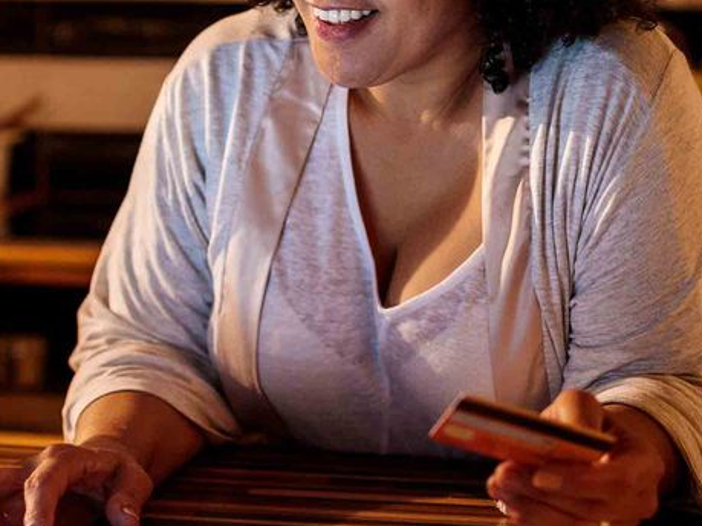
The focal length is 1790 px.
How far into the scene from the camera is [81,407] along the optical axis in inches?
58.8

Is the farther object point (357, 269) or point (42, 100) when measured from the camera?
point (42, 100)

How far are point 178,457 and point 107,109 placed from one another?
224cm

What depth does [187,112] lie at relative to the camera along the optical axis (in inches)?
64.4

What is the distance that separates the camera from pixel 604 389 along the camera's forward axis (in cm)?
141

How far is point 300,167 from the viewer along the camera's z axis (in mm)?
1609

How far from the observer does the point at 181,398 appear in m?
1.48

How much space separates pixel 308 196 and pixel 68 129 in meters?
2.05

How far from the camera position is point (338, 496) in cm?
130

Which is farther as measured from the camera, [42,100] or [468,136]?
[42,100]

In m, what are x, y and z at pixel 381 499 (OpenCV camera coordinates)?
(0.02, 0.17, 1.30)

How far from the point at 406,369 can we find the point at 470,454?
0.09 m

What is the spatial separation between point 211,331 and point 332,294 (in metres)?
0.12

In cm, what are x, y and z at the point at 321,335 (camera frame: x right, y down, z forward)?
(-3, 6, 156)

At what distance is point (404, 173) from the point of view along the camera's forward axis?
1.62 m

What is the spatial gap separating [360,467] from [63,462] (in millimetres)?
272

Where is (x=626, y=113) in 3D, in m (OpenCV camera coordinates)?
(0.23, -0.12, 1.49)

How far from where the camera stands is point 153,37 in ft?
11.5

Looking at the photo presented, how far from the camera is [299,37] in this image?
167 centimetres

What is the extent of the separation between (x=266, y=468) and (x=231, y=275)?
0.25m

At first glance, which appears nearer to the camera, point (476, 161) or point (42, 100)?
point (476, 161)
